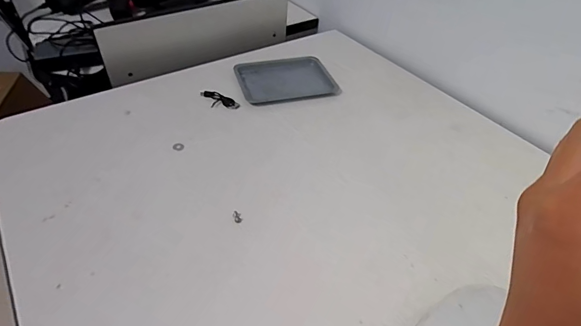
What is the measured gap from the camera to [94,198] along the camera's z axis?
465mm

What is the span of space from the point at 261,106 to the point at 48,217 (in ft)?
1.107

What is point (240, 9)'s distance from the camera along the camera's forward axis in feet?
2.432

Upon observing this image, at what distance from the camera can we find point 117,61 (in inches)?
25.79

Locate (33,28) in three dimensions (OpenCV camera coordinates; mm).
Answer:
(-502, -264, 737)

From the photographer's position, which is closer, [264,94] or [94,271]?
[94,271]

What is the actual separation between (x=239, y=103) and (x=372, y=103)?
0.222 metres

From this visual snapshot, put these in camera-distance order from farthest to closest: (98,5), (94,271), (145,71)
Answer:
(98,5)
(145,71)
(94,271)

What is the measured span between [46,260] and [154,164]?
166 millimetres

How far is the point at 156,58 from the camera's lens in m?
0.699

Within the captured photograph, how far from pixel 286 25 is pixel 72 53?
16.93 inches

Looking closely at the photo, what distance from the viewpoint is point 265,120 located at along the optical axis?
601 mm

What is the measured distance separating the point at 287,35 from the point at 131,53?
35.2 centimetres

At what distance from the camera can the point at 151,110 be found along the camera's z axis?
23.55 inches

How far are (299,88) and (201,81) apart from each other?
0.560 feet

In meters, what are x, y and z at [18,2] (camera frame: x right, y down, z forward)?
(-0.620, -0.367, 0.859)

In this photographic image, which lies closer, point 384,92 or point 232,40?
point 384,92

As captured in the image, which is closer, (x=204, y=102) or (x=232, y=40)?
(x=204, y=102)

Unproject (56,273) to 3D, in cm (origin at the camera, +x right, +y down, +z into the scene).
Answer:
(-23.5, 11.1, 37.8)

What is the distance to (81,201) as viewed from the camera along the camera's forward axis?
0.457 metres

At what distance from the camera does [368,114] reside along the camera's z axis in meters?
0.605

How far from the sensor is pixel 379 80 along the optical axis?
0.687 meters

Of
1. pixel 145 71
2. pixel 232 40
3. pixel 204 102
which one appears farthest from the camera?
pixel 232 40
